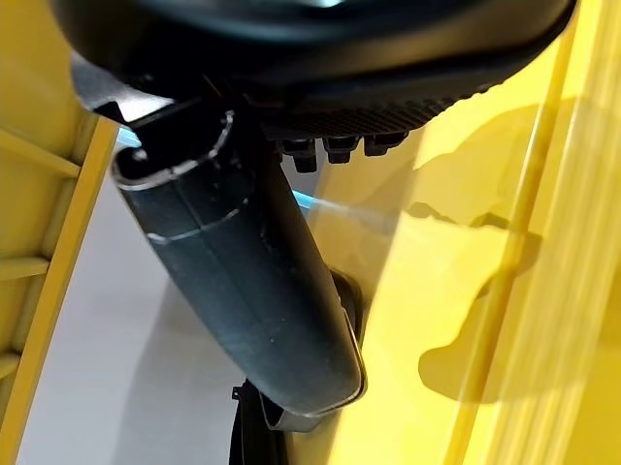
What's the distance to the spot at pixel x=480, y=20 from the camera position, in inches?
Approximately 1.7 in.
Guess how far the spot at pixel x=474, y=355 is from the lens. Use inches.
Estimated at 3.8 in.
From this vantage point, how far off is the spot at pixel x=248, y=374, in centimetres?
About 7.7 cm.
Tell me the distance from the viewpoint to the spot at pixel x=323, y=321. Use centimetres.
Looks like 7.2 cm.
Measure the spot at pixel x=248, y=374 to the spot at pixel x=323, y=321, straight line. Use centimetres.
Looks like 2.5 cm.
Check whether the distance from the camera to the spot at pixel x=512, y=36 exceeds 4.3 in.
Nope.
